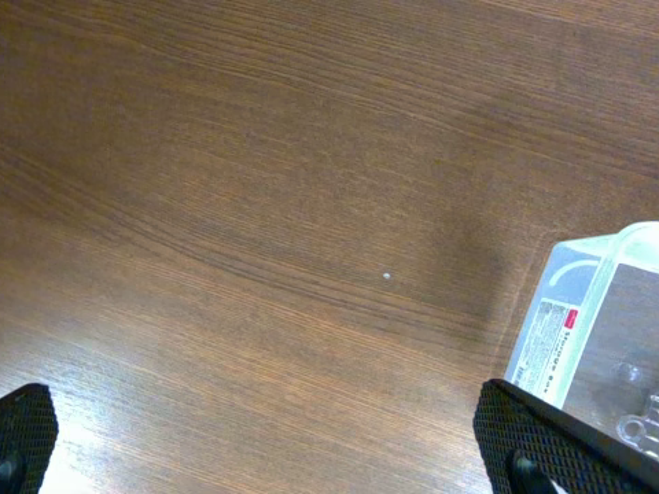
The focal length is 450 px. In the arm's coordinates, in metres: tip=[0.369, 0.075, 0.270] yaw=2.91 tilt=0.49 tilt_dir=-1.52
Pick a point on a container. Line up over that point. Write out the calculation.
Container: at (611, 347)
Going straight down, the gripper lands at: (317, 293)
Gap right in the picture: about 0.226 m
Gap up in the picture: about -0.038 m
Picture right, in the arm's axes = (cos(yaw), sin(yaw)) = (cos(2.91), sin(2.91)) = (-0.973, 0.230)
Picture up, in the arm's axes = (-sin(yaw), cos(yaw)) = (-0.230, -0.973)
Move = gap right * picture right + gap up * picture up = 0.226 * (-0.973, 0.230) + (-0.038) * (-0.230, -0.973) = (-0.211, 0.089) m
Target = tip + move = (0.369, 0.075) + (-0.211, 0.089) = (0.158, 0.164) m
Distance to move = sqrt((-0.211)^2 + 0.089^2) = 0.229 m
Lined up to begin with (within 0.02 m)? 0.229 >= 0.02, so no
